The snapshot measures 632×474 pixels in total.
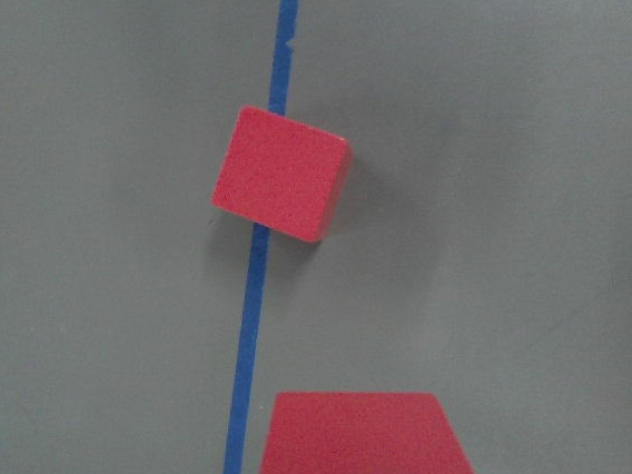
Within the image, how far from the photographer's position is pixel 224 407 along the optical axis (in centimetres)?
29.1

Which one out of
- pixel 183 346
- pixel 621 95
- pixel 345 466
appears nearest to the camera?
pixel 345 466

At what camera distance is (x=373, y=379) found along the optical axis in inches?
10.94

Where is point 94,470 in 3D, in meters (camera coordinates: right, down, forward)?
(-0.132, 0.139, 0.305)

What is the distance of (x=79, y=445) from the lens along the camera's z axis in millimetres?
305

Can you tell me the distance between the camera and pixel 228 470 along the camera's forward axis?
11.48 inches

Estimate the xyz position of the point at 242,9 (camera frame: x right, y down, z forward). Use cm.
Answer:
(-4.0, -12.4, 27.8)

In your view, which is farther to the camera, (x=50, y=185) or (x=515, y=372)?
(x=50, y=185)

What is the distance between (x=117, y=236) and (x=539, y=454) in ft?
0.85

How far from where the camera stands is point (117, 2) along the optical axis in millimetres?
288

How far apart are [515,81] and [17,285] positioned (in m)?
0.30

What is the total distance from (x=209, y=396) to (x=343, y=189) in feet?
0.46

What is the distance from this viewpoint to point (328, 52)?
0.27 meters

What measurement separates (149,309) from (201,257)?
0.04 m

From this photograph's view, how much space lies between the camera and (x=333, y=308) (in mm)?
279

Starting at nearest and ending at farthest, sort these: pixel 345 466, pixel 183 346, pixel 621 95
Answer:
1. pixel 345 466
2. pixel 621 95
3. pixel 183 346

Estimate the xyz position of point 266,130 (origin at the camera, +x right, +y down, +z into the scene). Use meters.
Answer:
(-0.022, -0.048, 0.229)

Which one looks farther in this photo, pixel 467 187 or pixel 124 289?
pixel 124 289

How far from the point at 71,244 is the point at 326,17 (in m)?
0.19

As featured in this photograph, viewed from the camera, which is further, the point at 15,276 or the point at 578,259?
the point at 15,276

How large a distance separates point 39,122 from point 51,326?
120 millimetres

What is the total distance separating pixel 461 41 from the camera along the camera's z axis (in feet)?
0.86

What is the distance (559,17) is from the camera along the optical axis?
0.26 metres
